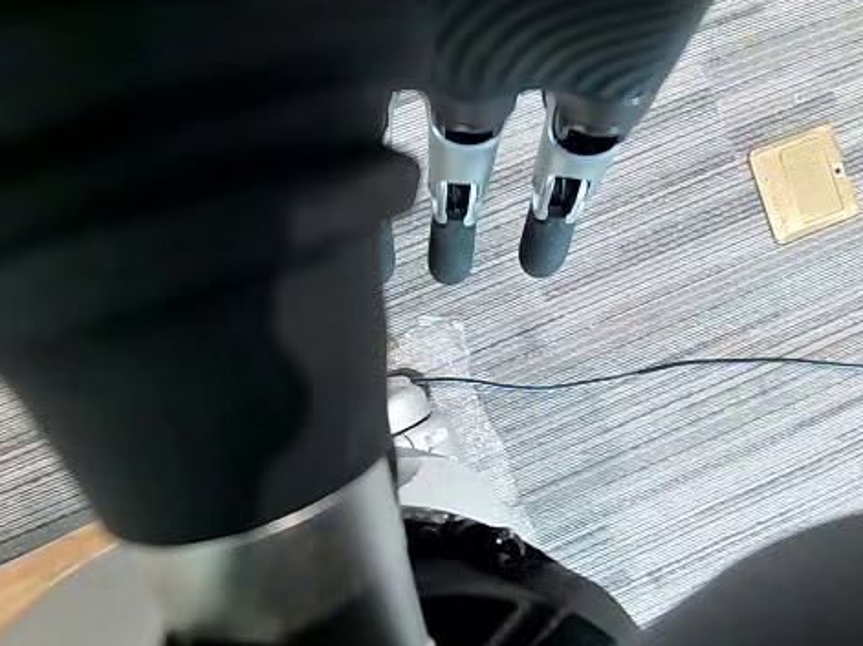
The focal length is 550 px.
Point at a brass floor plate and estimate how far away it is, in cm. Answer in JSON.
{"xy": [799, 183], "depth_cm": 68.4}
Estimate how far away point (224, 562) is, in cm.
7.2
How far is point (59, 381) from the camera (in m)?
0.065
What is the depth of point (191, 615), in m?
0.076
